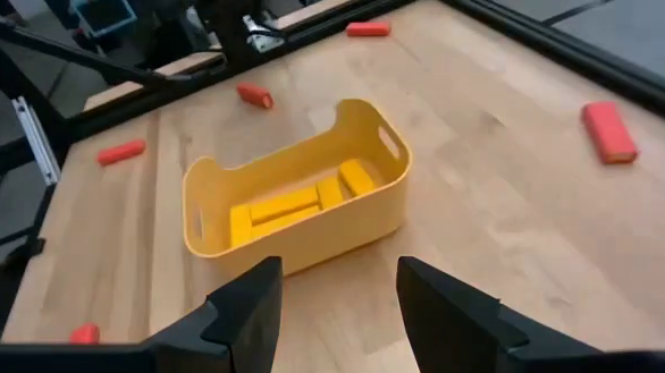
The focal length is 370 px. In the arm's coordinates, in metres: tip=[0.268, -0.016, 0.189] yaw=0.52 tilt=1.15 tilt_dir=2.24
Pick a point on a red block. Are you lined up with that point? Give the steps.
Red block: at (603, 120)
Where the gripper would land if lowered straight down: below the picture
Error right in the picture ≈ 0.221 m
Error up in the picture ≈ 0.234 m
Picture right, in the arm's axes = (cos(yaw), sin(yaw)) = (cos(0.52), sin(0.52)) = (0.868, 0.497)
Picture up, in the arm's axes = (-sin(yaw), cos(yaw)) = (-0.497, 0.868)
Move = error right · picture right + error up · picture up = 0.221 · (0.868, 0.497) + 0.234 · (-0.497, 0.868) = (0.076, 0.313) m
Target = tip + move = (0.268, -0.016) + (0.076, 0.313) = (0.344, 0.297) m
Distance to move = √(0.076² + 0.313²) = 0.322 m
Lined up (within 0.02 m)? 0.322 ≥ 0.02, so no
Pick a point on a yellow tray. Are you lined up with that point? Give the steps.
Yellow tray: at (343, 227)
Where the gripper would land if lowered straight down: below the picture
Error right in the picture ≈ -0.028 m
Error up in the picture ≈ 0.136 m
Picture right, in the arm's axes = (cos(yaw), sin(yaw)) = (cos(0.52), sin(0.52)) = (0.868, 0.497)
Picture up, in the arm's axes = (-sin(yaw), cos(yaw)) = (-0.497, 0.868)
Move = error right · picture right + error up · picture up = -0.028 · (0.868, 0.497) + 0.136 · (-0.497, 0.868) = (-0.092, 0.104) m
Target = tip + move = (0.268, -0.016) + (-0.092, 0.104) = (0.176, 0.088) m
Distance to move = √((-0.092)² + 0.104²) = 0.139 m
Lined up (within 0.02 m)? 0.139 ≥ 0.02, so no
